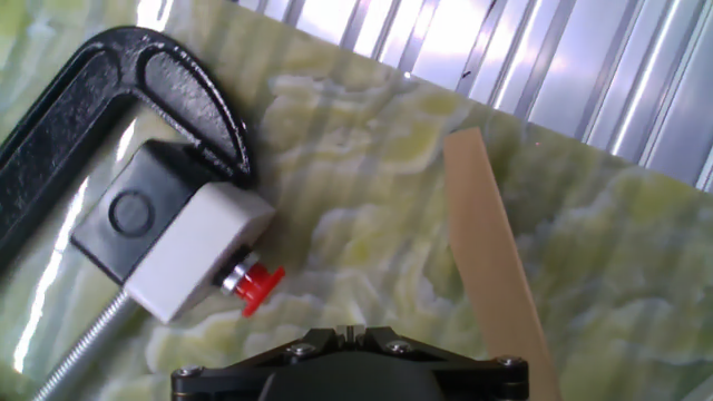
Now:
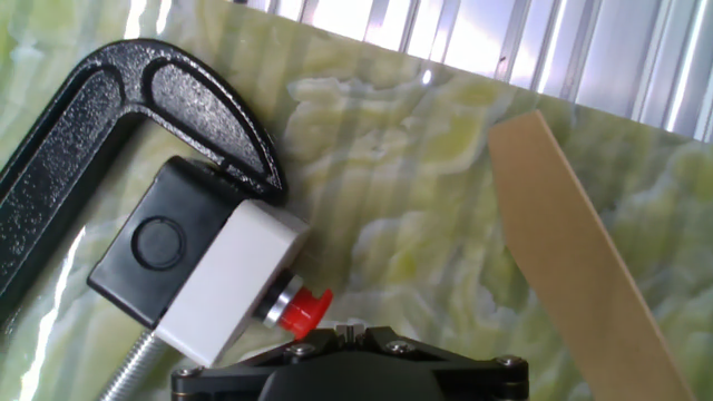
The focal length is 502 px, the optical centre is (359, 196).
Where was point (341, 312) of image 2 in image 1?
[297, 288]
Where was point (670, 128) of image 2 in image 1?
[614, 151]
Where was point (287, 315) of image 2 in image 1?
[241, 286]
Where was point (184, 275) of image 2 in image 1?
[151, 242]
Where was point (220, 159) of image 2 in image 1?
[197, 142]
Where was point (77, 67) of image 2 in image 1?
[81, 48]
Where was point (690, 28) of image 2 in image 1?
[647, 59]
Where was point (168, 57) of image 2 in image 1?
[161, 46]
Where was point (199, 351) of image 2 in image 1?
[160, 308]
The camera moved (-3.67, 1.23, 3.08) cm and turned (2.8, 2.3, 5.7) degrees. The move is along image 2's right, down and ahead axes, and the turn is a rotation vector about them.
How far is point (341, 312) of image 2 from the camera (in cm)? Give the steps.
Match in image 1: (297, 288)
Lens distortion: small
Corrected for the turn = (297, 288) rotated by (-2.8, -2.3, -5.7) degrees = (287, 321)
Disparity in x = 287 - 341 = -54 px
Pixels from centre = 287 - 359 = -72 px
Depth = (focal length * move right - pixels from centre * move ahead) / disparity = (502 * (-3.67) - (-72) * 3.08) / (-54) = (-1842.34 - (-221.76)) / (-54) = -1620.58 / (-54) = 30.0 cm
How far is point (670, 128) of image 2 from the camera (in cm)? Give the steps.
Match in image 1: (614, 151)
Lens distortion: small
Corrected for the turn = (614, 151) rotated by (-2.8, -2.3, -5.7) degrees = (584, 153)
Disparity in x = 584 - 670 = -86 px
Pixels from centre = 584 - 359 = 225 px
Depth = (focal length * move right - pixels from centre * move ahead) / disparity = (502 * (-3.67) - 225 * 3.08) / (-86) = (-1842.34 - 693) / (-86) = -2535.34 / (-86) = 29.5 cm
